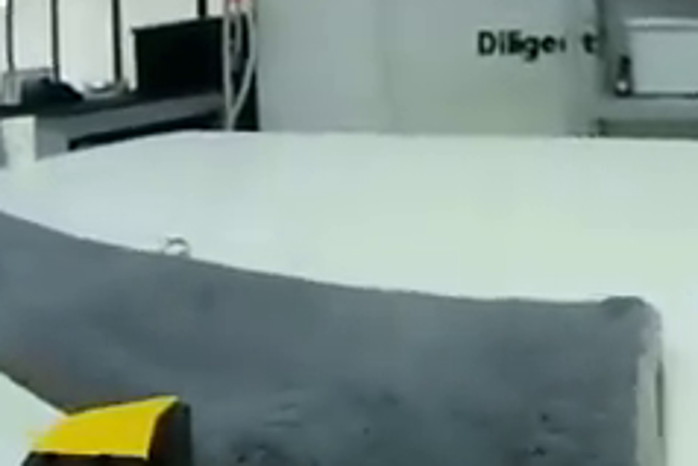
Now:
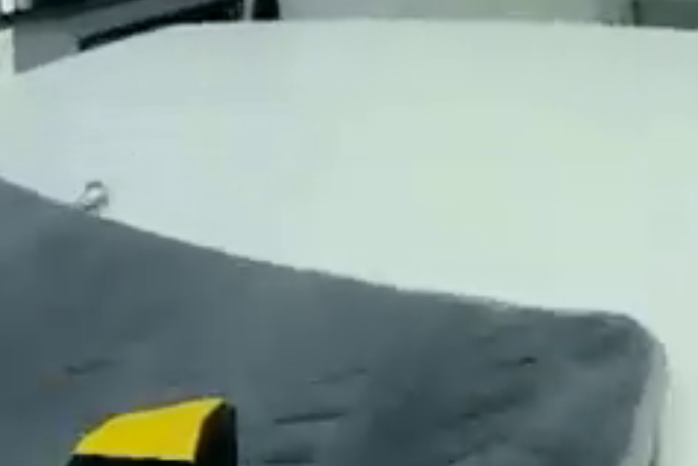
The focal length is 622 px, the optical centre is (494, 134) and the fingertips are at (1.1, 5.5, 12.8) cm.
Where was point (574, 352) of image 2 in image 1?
[593, 337]
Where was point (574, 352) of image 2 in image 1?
[593, 337]
